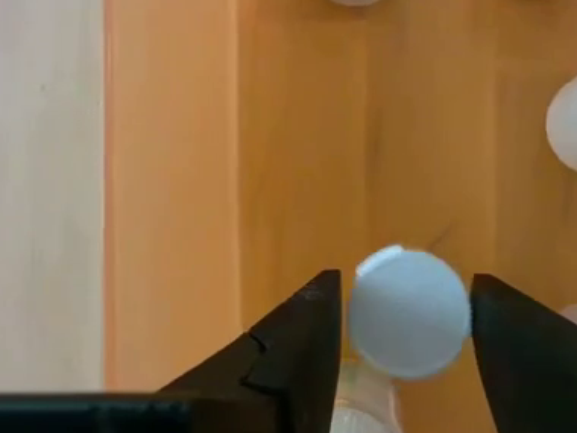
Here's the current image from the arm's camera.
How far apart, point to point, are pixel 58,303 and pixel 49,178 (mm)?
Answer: About 44 millimeters, straight-line.
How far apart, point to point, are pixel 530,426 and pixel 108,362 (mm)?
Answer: About 150 millimeters, straight-line.
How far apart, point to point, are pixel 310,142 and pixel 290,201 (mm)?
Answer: About 21 millimeters, straight-line.
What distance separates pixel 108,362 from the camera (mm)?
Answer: Estimated at 182 millimeters.
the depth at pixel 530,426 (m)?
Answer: It's roughly 0.070 meters from the lens.
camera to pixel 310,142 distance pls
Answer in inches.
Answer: Approximately 6.7 inches.
